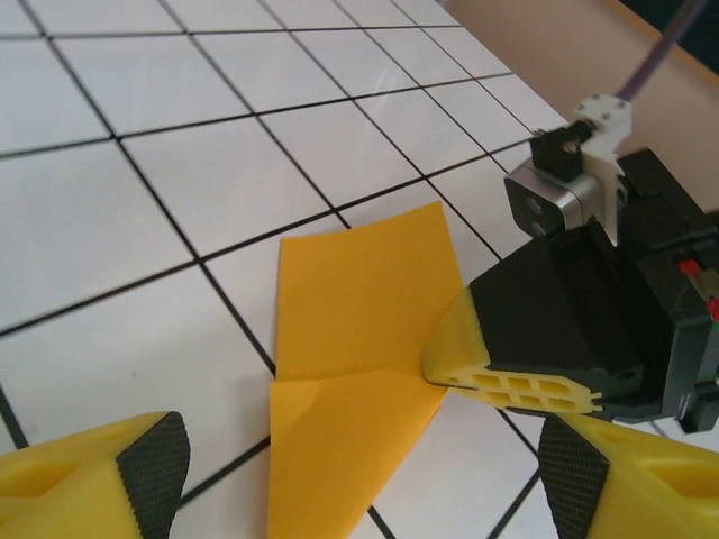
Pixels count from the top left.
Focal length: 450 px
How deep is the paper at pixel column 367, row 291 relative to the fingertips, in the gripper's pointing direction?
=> It's 6.1 inches.
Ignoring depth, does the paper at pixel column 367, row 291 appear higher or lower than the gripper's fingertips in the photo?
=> In the photo, the paper at pixel column 367, row 291 appears higher than the gripper's fingertips.
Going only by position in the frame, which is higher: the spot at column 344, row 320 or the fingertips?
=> The spot at column 344, row 320 is higher in the frame.
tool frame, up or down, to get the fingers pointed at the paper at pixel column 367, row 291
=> Move down.
